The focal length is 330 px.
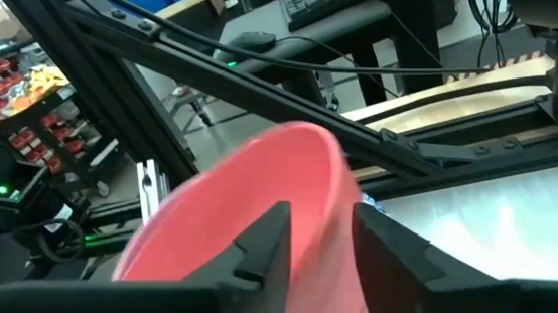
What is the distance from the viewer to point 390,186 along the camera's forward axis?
0.977 feet

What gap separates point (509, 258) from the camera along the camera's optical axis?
0.22 metres

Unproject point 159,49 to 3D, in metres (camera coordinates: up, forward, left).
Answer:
(0.079, 0.246, 0.088)

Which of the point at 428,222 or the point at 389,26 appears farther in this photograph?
the point at 389,26

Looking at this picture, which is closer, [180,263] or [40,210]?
[180,263]

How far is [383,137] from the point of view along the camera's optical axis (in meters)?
0.27

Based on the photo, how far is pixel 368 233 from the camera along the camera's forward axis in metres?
0.08

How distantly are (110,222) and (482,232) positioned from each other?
17.43 inches

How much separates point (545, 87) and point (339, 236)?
357mm

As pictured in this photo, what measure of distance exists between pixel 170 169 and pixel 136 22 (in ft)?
0.42

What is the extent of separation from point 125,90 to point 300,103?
14.0cm

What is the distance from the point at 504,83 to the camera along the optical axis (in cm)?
36.1

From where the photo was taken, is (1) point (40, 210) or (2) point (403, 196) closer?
(2) point (403, 196)

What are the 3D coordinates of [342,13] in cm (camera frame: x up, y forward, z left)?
(27.4, 63.0, -12.3)

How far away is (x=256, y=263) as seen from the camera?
2.57 inches

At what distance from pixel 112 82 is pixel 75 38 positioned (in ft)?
0.12

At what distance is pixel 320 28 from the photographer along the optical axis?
617 mm

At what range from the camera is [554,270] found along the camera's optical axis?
0.21m

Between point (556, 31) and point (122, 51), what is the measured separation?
0.32 meters

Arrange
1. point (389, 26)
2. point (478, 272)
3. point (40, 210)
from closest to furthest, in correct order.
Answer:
point (478, 272) → point (40, 210) → point (389, 26)

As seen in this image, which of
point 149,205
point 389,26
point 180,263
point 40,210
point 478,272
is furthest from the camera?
point 389,26

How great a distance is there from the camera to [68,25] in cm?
22.9

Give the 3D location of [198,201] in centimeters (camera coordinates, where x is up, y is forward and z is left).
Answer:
(-3.2, 22.9, 5.5)
